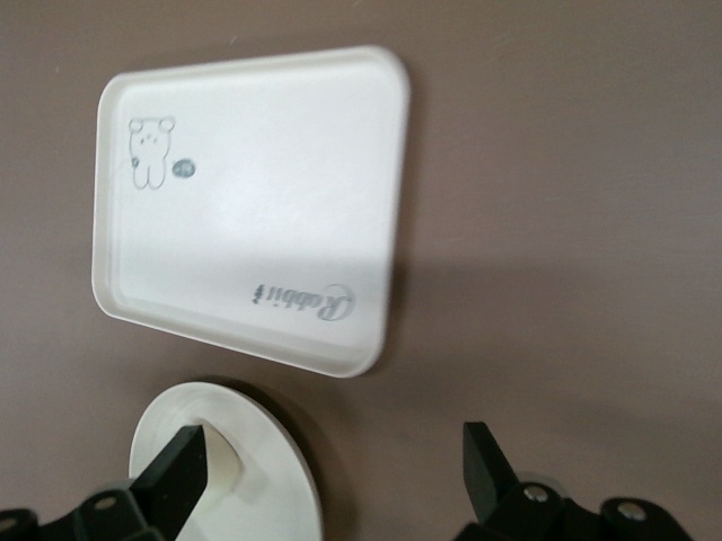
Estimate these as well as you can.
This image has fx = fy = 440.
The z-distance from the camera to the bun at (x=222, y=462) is 0.353 meters.
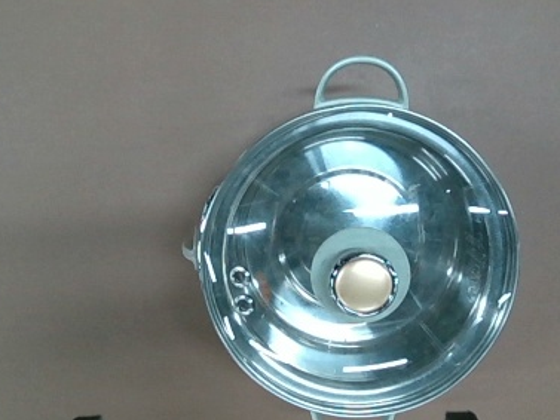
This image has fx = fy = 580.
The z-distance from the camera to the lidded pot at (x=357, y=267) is 0.380 meters.
